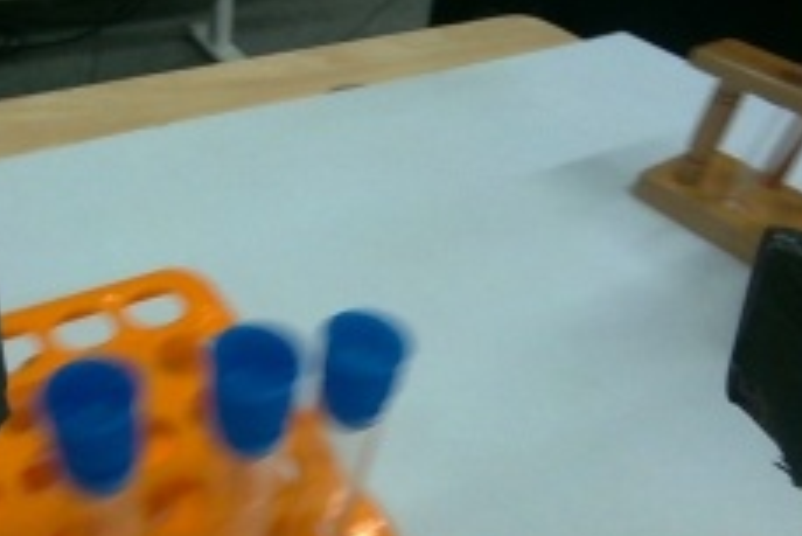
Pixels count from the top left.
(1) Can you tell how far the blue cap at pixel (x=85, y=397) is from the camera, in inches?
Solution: approximately 5 in
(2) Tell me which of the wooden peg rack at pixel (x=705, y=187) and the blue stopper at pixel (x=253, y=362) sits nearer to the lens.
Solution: the blue stopper
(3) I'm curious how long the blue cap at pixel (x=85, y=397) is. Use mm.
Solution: approximately 20 mm
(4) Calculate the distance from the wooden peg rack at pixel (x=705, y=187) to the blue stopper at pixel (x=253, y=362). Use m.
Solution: approximately 0.35 m
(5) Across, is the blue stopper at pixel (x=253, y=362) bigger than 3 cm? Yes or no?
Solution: no
